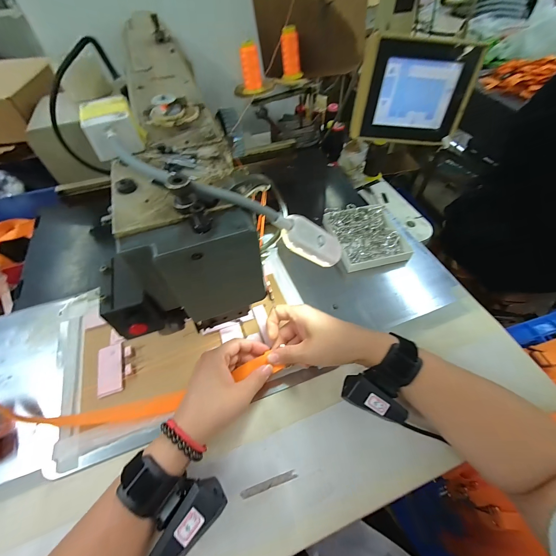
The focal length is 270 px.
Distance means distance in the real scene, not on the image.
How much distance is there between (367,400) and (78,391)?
0.369m

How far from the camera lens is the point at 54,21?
685 millimetres

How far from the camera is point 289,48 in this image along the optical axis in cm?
75.5

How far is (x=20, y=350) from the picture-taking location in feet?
1.271

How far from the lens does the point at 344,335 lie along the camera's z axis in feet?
0.994

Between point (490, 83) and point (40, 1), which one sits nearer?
point (40, 1)

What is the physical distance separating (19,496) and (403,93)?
718mm

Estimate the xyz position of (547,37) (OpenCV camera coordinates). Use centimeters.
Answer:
(107.9, -96.3, 107.2)

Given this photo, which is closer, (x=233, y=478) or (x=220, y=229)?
(x=220, y=229)

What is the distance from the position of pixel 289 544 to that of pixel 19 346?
1.442 ft

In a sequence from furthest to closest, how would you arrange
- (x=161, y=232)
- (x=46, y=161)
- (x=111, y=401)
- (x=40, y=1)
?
1. (x=40, y=1)
2. (x=46, y=161)
3. (x=111, y=401)
4. (x=161, y=232)

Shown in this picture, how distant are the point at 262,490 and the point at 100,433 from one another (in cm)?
20.7

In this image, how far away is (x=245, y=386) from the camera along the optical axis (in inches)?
11.82

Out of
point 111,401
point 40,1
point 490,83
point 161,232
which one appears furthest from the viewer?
point 490,83

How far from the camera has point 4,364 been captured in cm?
37.6

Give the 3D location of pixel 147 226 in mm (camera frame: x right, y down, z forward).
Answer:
(-100, -39, 204)

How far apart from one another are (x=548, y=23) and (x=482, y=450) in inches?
63.87

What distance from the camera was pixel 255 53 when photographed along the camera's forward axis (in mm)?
715

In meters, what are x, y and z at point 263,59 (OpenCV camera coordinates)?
(-0.045, -0.671, 0.824)

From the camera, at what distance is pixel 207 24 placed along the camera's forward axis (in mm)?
777

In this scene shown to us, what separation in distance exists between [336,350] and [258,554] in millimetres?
217

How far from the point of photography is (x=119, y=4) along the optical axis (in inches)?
28.73

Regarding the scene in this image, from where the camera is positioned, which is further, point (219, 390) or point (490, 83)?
point (490, 83)
